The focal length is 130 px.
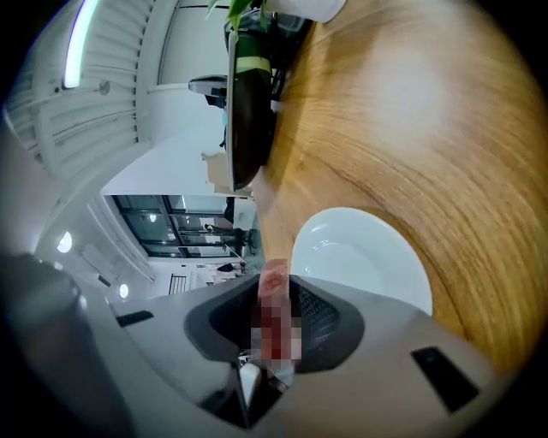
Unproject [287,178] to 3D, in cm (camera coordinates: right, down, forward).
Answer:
(1.9, -6.6, 22.6)

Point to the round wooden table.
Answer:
(445, 129)

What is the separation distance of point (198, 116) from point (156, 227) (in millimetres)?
3903

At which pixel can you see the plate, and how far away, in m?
[368,257], 0.075 m

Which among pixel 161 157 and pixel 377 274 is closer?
pixel 377 274

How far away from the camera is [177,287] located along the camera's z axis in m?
4.392

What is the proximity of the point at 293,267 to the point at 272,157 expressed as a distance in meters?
0.264

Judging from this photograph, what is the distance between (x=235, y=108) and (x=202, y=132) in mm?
2796

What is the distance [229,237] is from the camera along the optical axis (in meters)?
3.324

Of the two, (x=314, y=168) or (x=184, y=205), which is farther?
(x=184, y=205)

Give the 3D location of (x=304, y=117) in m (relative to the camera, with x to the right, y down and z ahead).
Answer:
(0.043, -0.151, 0.170)

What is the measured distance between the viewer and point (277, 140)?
0.281 m

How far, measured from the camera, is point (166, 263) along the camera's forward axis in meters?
4.280

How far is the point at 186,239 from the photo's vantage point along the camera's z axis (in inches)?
165.29

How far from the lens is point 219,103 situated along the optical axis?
28.0 centimetres

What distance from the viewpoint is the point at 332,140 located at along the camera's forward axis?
0.392 ft

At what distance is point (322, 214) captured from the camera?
11.8 cm

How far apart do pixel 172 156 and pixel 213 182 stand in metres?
1.105

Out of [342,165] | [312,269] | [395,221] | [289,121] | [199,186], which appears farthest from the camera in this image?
[199,186]
